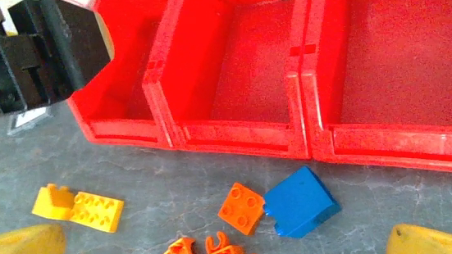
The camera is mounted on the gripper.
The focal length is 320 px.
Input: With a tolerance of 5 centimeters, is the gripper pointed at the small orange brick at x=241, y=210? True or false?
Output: false
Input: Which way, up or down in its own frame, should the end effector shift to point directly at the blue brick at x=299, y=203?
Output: The gripper should go down.
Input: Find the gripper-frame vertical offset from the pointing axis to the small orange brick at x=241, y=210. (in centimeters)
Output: Go 10.4 centimeters down.
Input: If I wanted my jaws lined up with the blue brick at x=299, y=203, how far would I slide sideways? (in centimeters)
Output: Around 4.9 centimeters to the right.
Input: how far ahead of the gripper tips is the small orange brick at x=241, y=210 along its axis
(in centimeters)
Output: 12.9 centimeters ahead.
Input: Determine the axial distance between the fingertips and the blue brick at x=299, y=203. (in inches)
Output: Approx. 3.9 inches.
